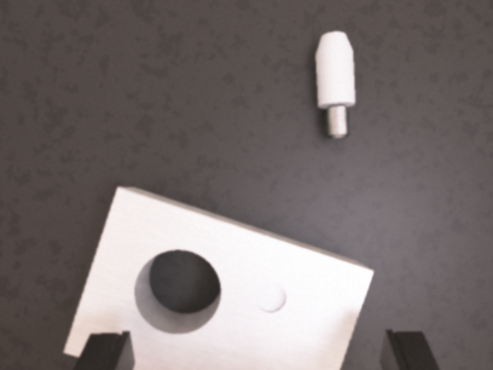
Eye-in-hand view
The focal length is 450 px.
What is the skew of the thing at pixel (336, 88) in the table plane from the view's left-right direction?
~87 degrees
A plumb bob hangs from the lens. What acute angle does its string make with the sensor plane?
~88 degrees
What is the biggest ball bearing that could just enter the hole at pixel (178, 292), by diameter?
~32mm
